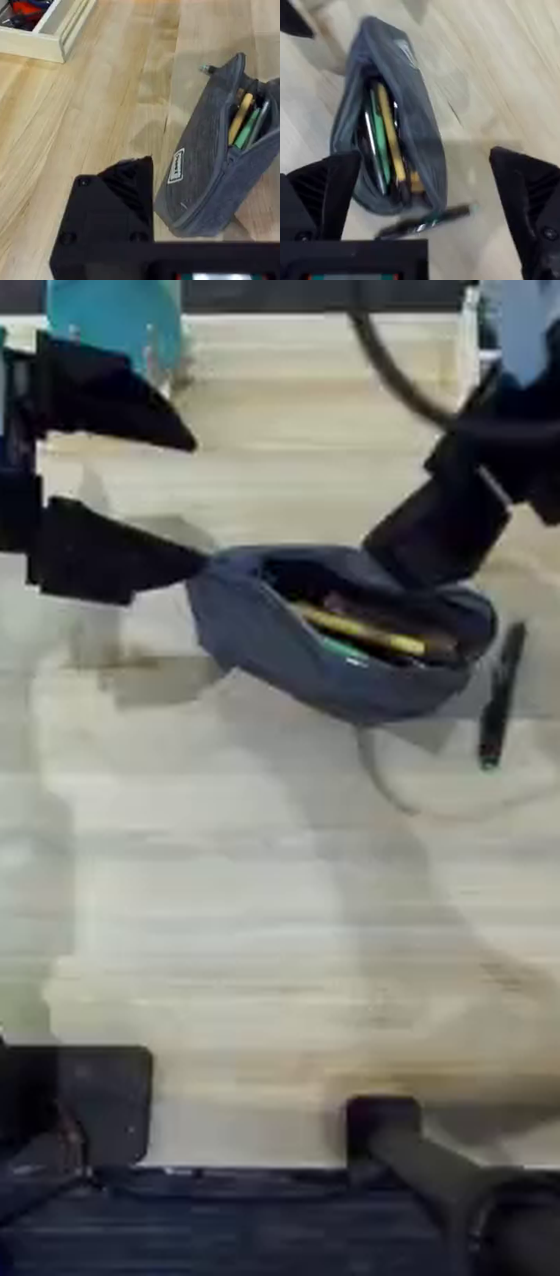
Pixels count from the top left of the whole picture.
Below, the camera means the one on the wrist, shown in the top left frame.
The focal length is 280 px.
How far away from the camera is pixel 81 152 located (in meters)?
0.354

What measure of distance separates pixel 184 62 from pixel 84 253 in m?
0.403

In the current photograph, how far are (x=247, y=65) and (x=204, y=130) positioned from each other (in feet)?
0.780

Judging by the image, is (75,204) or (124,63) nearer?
(75,204)

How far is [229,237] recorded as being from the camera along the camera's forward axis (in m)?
0.300

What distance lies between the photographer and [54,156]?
0.351m

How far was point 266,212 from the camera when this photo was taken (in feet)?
1.041

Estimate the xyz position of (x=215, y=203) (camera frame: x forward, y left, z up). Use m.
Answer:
(0.260, -0.070, -0.059)

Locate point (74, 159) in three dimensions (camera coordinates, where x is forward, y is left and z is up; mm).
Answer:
(350, 80, -23)

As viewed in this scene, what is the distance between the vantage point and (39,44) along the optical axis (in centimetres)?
42.1

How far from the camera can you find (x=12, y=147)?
0.357 metres

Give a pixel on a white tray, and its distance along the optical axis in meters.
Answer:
(38, 28), 0.421 meters

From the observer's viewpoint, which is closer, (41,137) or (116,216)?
(116,216)

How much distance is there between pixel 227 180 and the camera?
0.834ft

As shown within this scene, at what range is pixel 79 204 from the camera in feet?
0.391

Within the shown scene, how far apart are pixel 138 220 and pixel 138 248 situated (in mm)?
17

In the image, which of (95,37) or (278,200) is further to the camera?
(95,37)

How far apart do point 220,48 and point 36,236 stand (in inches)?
15.62
